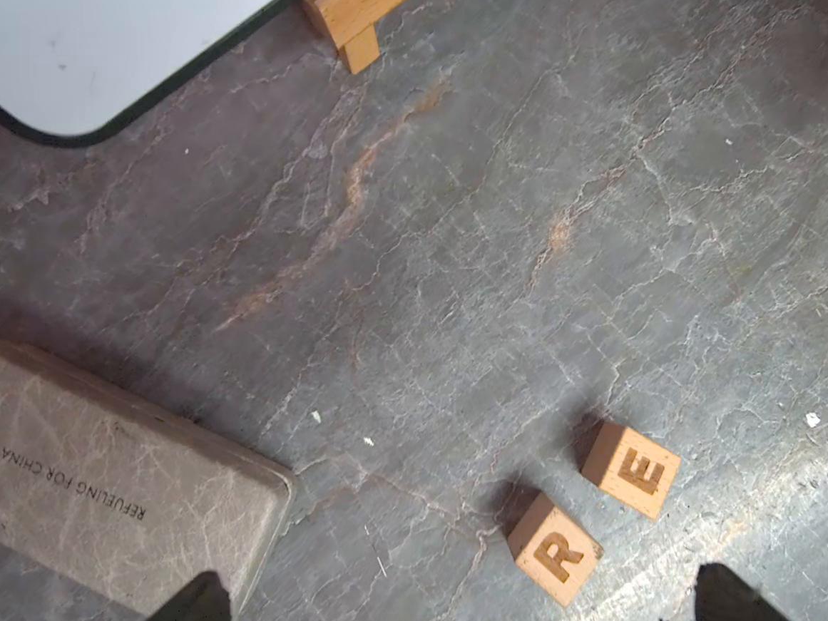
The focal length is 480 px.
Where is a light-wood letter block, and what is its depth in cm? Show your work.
Location: (631, 467)
Edge pixels: (615, 497), (648, 439)
Apparent span = sqrt((648 - 615)^2 + (497 - 439)^2) = 67 px
Real span ≈ 2.9 cm
Distance = focal length * real span / apparent span = 480 * 2.9 / 67 = 20.8 cm
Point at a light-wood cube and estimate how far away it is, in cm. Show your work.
Location: (555, 550)
Edge pixels: (530, 577), (577, 524)
Apparent span = sqrt((577 - 530)^2 + (577 - 524)^2) = 71 px
Real span ≈ 3.0 cm
Distance = focal length * real span / apparent span = 480 * 3.0 / 71 = 20.3 cm
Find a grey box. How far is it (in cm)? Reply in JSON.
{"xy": [55, 463], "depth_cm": 20.9}
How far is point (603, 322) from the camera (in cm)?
25.9
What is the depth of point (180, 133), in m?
0.261
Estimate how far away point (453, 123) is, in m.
0.267
